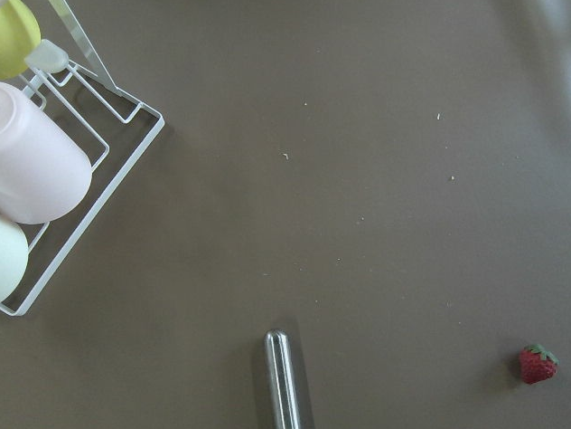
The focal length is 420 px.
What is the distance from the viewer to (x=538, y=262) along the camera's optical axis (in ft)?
1.414

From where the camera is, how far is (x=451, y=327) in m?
0.406

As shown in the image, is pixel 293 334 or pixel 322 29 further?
pixel 322 29

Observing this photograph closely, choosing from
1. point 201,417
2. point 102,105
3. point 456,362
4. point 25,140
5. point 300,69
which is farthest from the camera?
point 300,69

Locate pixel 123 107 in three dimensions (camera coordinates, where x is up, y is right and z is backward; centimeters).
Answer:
(10.9, -16.5, -42.9)

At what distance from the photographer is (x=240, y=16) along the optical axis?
0.470 meters

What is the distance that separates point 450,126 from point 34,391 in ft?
1.572

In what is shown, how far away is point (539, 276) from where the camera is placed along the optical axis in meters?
0.427

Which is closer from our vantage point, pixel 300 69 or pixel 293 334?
pixel 293 334

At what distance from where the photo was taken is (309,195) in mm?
426

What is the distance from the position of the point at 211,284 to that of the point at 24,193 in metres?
0.175

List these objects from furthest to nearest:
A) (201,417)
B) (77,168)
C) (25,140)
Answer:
(201,417), (77,168), (25,140)

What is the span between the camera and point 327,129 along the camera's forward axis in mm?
446

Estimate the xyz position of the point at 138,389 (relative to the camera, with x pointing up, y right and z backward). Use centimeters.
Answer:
(-15.4, -12.9, -36.9)

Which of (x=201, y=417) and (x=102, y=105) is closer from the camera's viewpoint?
(x=201, y=417)

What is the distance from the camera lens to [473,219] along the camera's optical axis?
17.16 inches

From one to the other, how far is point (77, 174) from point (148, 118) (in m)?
0.136

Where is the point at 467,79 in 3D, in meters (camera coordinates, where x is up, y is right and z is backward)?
(0.153, 0.206, -0.476)

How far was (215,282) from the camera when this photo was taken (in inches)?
15.62

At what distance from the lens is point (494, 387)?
396 mm

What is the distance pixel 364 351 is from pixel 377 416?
57 millimetres

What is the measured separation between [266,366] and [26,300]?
22.0 centimetres

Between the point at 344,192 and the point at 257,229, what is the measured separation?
9.7cm
